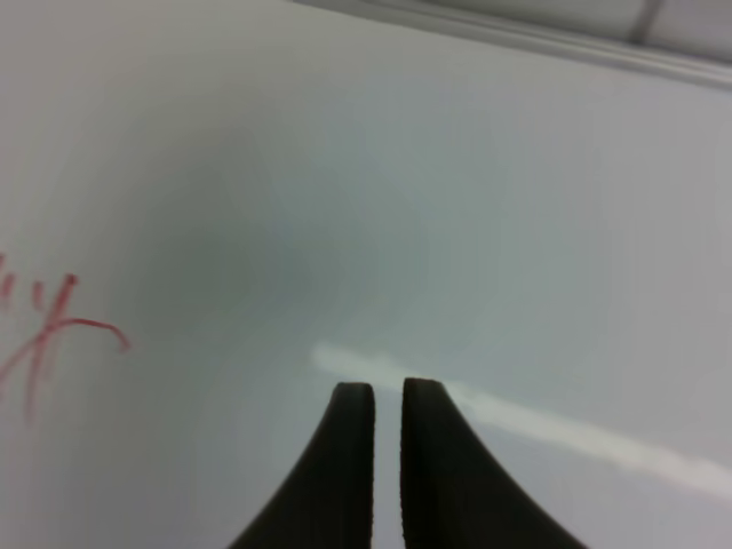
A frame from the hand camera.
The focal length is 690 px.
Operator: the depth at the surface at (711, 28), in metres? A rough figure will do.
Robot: Somewhere near 0.38 metres.
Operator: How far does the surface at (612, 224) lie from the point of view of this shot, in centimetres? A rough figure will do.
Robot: 38 centimetres, roughly.
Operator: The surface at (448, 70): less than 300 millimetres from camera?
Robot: no
